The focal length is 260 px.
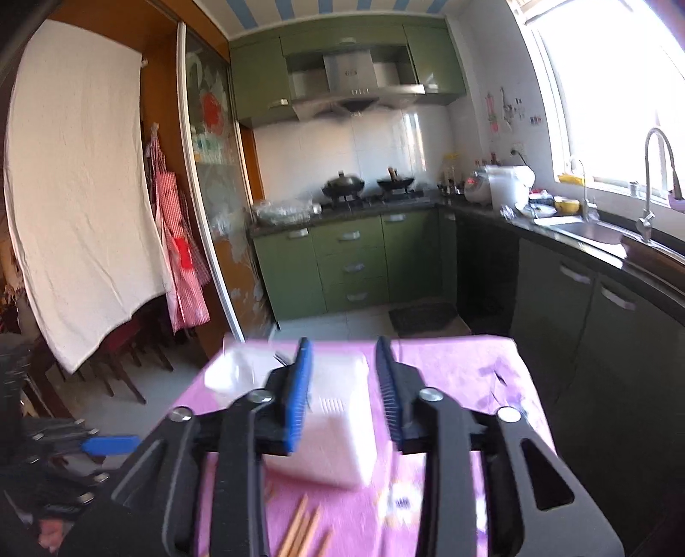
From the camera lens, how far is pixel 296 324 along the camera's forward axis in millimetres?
1991

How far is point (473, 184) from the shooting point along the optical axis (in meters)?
1.268

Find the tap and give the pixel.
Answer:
(648, 180)

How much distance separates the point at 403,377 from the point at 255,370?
168mm

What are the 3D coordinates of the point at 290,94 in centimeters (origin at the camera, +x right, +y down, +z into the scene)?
(-34.7, -132.6, 148.9)

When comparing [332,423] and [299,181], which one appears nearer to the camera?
[332,423]

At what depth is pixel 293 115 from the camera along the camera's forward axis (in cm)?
176.5

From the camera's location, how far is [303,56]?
4.611 feet

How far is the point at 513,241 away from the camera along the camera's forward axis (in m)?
0.863

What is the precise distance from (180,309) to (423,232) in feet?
5.030

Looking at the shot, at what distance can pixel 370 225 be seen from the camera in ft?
5.529

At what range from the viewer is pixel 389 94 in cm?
143.5

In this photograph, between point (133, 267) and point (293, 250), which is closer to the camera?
point (133, 267)

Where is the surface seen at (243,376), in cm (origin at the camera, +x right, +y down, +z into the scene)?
(-8.5, 8.2, 21.0)

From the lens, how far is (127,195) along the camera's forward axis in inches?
34.84

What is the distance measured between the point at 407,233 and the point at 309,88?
1459 millimetres

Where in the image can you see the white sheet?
(81, 193)

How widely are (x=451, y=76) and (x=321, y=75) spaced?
1.047m

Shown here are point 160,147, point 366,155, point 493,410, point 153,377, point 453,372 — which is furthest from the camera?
point 366,155
